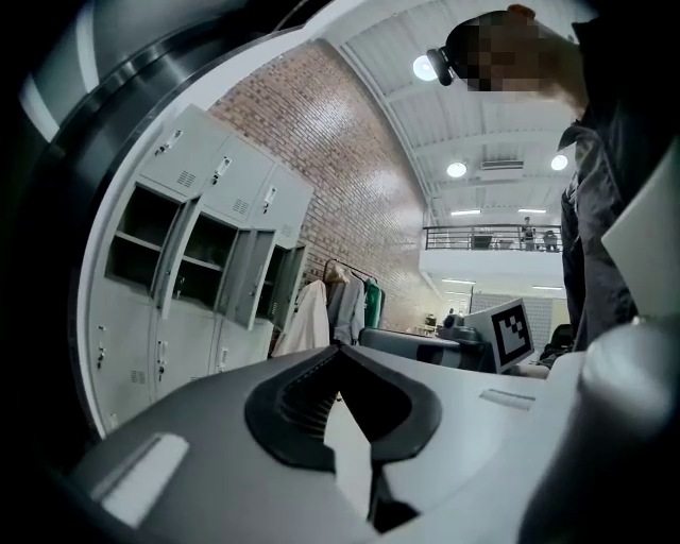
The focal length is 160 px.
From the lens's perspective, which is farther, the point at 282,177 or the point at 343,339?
the point at 343,339

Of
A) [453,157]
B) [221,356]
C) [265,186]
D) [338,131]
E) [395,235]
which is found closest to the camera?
[221,356]

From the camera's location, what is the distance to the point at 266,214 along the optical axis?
2.663 ft

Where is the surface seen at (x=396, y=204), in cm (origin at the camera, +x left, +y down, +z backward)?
(-126.8, -146.0, -334.4)

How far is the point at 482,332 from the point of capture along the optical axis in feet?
0.41

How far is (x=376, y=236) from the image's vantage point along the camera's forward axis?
2.64m

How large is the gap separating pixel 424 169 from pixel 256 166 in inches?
237.43

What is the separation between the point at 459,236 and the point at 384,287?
3.77 m

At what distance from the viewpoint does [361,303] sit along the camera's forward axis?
1.47 meters

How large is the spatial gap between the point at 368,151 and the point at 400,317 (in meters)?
3.64

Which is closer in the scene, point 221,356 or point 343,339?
point 221,356

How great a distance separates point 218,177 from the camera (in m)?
0.60

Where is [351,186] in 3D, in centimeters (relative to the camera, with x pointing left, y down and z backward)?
(-15.1, -115.6, -208.0)

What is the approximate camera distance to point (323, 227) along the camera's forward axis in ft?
5.66

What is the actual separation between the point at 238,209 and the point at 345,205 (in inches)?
60.23

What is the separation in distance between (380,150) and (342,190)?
5.946ft

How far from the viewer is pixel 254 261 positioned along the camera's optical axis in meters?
0.62

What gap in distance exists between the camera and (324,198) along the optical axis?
171.5 centimetres

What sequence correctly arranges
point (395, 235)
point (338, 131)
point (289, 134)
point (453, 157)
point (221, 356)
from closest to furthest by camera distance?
point (221, 356), point (289, 134), point (338, 131), point (395, 235), point (453, 157)

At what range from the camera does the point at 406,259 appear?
153.15 inches

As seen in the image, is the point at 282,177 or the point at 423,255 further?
the point at 423,255

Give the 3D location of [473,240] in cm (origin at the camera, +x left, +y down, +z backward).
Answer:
(-430.5, -93.5, -428.3)

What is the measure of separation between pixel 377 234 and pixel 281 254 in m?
2.06
